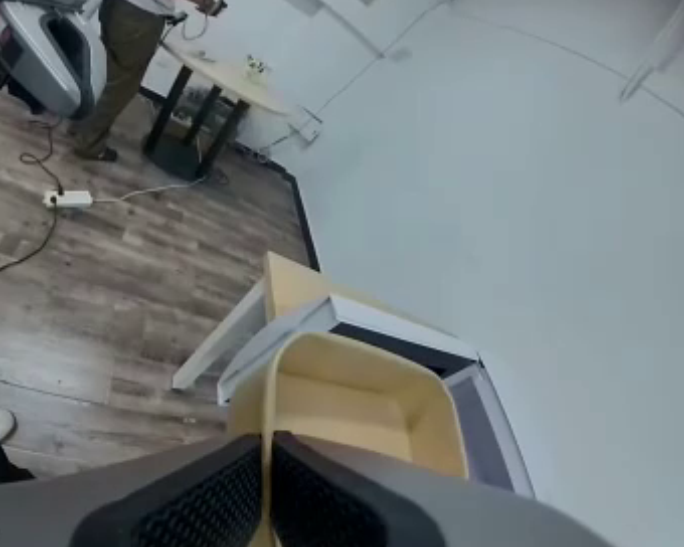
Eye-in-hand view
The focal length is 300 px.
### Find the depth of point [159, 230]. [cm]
136.2

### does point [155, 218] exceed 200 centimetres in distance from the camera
No

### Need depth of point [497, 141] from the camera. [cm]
145.5

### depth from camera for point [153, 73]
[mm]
1933

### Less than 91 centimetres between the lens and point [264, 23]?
No

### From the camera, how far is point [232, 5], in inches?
67.6

